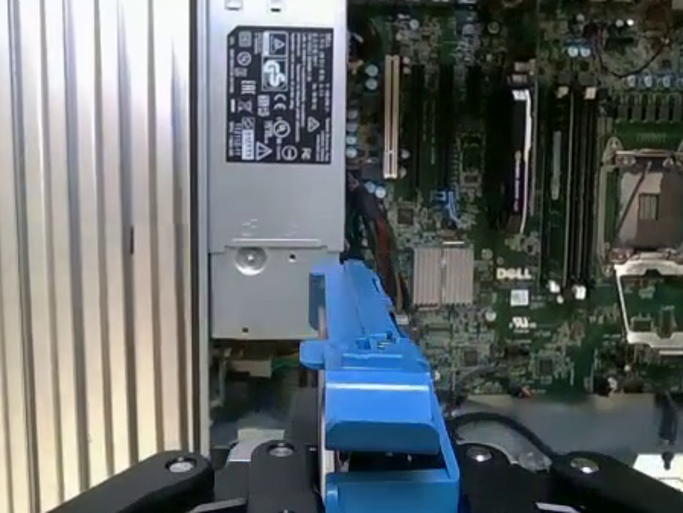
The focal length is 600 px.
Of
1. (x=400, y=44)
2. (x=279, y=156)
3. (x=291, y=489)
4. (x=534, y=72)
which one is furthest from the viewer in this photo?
(x=400, y=44)

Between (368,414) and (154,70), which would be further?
(154,70)

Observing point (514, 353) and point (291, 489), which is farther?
point (514, 353)

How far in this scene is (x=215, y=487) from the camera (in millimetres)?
104

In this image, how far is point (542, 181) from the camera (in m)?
0.440

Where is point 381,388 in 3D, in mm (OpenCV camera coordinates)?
(7, 23, 104)

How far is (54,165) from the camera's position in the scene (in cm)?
43.5

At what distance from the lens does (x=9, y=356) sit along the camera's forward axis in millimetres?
449

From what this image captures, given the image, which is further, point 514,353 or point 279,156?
point 514,353

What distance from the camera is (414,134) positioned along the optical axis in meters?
0.424

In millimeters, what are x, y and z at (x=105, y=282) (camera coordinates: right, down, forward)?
(-182, 20, 453)

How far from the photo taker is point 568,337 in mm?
460

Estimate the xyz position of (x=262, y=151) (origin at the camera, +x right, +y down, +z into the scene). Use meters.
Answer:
(-0.038, -0.050, 0.281)

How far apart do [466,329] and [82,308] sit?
29.3 cm

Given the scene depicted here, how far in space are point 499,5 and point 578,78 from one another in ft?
0.263

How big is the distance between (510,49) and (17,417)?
1.476 feet

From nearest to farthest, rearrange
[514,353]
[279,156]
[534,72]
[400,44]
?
[279,156] → [534,72] → [400,44] → [514,353]

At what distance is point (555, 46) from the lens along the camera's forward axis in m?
0.429

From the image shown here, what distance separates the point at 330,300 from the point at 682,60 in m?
0.400

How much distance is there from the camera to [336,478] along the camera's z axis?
0.097 m

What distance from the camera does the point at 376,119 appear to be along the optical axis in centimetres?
42.2

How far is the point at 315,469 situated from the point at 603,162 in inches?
15.96

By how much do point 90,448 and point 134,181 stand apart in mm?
213
